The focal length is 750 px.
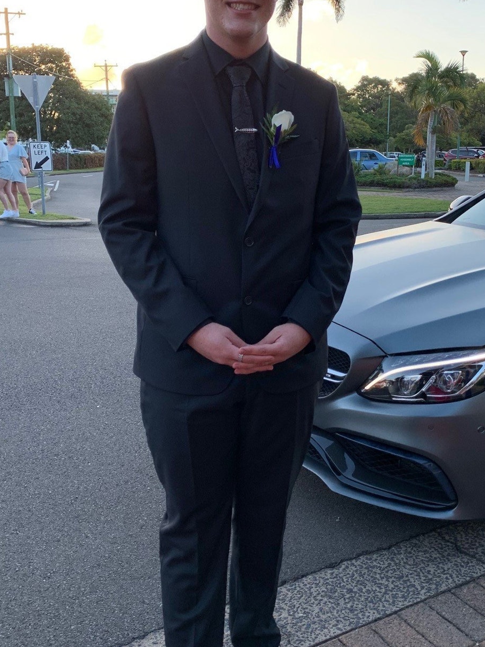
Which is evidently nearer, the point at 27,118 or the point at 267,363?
the point at 267,363

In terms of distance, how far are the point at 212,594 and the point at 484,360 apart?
141 centimetres

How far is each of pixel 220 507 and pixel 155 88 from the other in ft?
3.69

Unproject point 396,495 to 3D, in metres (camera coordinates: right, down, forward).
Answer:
(0.61, 0.69, 2.97)

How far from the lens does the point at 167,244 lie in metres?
1.93

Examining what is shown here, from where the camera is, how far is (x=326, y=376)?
3.10m

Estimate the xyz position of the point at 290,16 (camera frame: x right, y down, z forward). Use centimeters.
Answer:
(225, -1427, 3490)

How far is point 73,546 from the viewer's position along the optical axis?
10.4 feet

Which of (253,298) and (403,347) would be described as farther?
(403,347)

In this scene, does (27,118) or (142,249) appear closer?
(142,249)

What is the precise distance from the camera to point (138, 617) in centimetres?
269

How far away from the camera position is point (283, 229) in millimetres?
1946

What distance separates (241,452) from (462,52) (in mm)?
55715

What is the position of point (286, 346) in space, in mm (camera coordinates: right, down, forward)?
(111, 57, 1892)

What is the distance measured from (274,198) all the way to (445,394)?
1324 millimetres

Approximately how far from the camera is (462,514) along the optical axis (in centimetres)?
289

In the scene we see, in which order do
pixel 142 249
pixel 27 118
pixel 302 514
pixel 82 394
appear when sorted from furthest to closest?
pixel 27 118
pixel 82 394
pixel 302 514
pixel 142 249

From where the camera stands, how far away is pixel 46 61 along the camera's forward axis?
6259 centimetres

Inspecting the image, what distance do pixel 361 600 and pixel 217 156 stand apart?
5.87 ft

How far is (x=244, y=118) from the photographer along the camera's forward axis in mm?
1922

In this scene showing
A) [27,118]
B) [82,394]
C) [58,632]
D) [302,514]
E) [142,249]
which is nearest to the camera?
[142,249]

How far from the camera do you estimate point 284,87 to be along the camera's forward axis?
1.98 metres

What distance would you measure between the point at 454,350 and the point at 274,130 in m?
1.41
